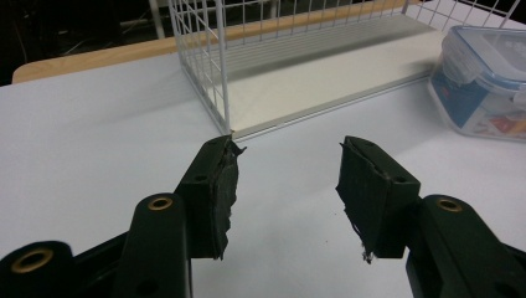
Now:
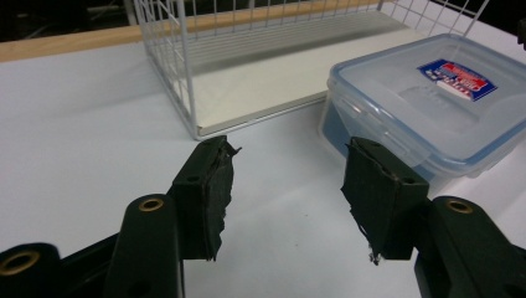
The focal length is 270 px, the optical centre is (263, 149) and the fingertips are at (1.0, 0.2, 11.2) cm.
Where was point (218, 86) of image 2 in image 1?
[248, 92]
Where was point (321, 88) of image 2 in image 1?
[348, 92]
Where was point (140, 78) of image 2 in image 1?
[174, 87]
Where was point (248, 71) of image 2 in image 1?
[276, 77]
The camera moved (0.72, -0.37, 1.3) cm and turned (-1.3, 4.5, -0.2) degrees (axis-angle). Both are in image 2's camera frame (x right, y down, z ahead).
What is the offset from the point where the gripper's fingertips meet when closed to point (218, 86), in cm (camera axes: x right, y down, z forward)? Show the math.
In image 1: (248, 92)
Lens distortion: small
Without the rotation = (248, 92) rotated by (1.3, -4.5, 0.2) degrees = (227, 85)
Parallax in x = 227 - 218 = 9 px, too small to triangulate
Depth by eye ≈ 27.7 cm
Right of the camera = (x - centre x) * depth / focal length = (218 - 263) * 27.7 / 270 = -4.6 cm
Down from the camera = (y - centre y) * depth / focal length = (86 - 149) * 27.7 / 270 = -6.5 cm
From the fingertips = (right, down, depth) - fingertips = (-4.6, -6.5, 27.7) - (1.0, 0.2, 11.2) = (-5.6, -6.7, 16.5) cm
Would closing now pinch that exact spot? no
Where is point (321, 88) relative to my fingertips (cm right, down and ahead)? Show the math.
In image 1: (348, 92)
Lens distortion: small
Without the rotation = (348, 92) rotated by (1.3, -4.5, 0.2) degrees = (326, 87)
Parallax in x = 326 - 321 = 5 px, too small to triangulate
Depth by eye ≈ 29.4 cm
Right of the camera = (x - centre x) * depth / focal length = (321 - 263) * 29.4 / 270 = 6.3 cm
Down from the camera = (y - centre y) * depth / focal length = (88 - 149) * 29.4 / 270 = -6.6 cm
From the fingertips = (right, down, depth) - fingertips = (6.3, -6.6, 29.4) - (1.0, 0.2, 11.2) = (5.3, -6.8, 18.2) cm
Would closing now pinch that exact spot? no
